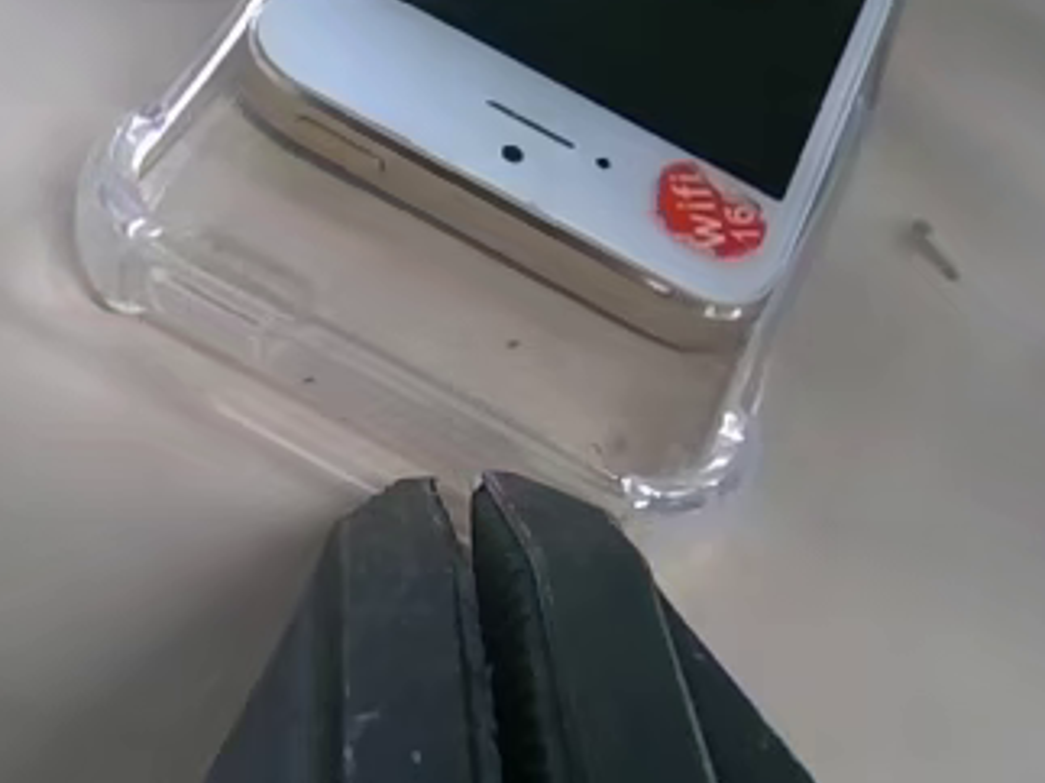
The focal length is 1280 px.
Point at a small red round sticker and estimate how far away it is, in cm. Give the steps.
Location: (706, 218)
Edge pixels: (661, 184), (754, 248)
Size in pixels = √((754 - 661)² + (248 - 184)²) = 113 px
True size ≈ 1.0 cm
Distance = focal length · true size / size in pixels = 1280 · 1.0 / 113 = 11.3 cm
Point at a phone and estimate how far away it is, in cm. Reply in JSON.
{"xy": [583, 24], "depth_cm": 12.3}
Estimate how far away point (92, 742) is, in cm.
9.1
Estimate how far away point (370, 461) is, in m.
0.11
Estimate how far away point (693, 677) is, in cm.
6.8
